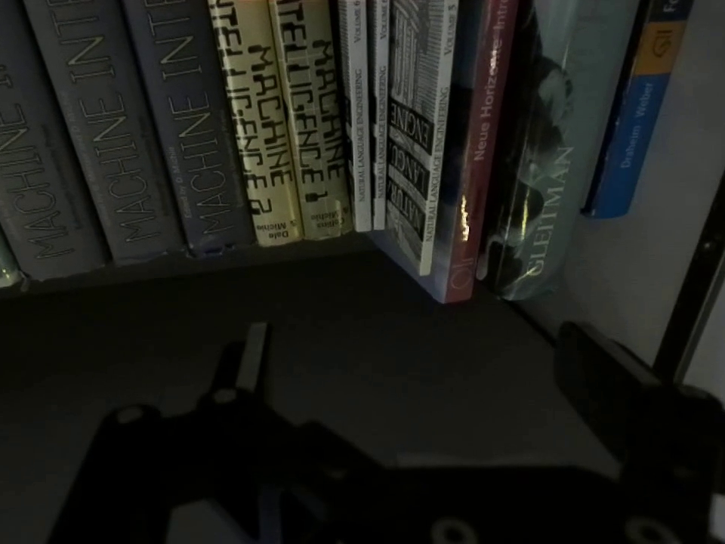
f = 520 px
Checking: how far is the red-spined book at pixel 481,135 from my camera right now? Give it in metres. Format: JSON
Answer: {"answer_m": 0.248}
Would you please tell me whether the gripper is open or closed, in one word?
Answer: Open
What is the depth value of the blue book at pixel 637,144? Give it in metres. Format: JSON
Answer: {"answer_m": 0.286}
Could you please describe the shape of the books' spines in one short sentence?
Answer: The spines are long, narrow rectangles.
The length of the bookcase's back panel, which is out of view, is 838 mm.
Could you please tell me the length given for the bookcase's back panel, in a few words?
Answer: 838 mm
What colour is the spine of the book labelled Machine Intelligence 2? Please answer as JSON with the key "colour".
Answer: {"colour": "yellow"}
